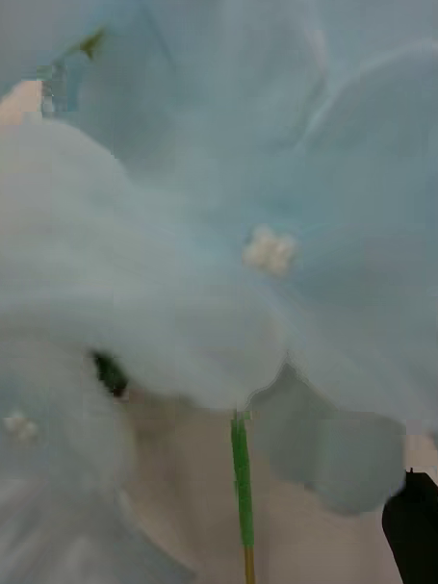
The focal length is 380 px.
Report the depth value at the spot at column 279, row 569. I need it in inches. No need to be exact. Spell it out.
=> five inches
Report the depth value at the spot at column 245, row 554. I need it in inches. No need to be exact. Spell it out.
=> five inches
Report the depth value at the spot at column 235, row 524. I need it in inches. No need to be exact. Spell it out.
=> five inches
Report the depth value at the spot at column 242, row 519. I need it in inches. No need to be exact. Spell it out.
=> five inches
